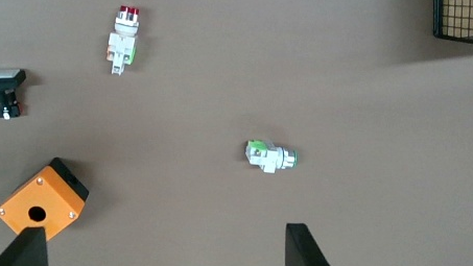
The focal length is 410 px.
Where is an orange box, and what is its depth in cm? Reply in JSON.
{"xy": [44, 198], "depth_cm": 48.7}
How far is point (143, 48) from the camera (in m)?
0.522
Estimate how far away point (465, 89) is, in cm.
54.8
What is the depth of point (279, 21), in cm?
52.0
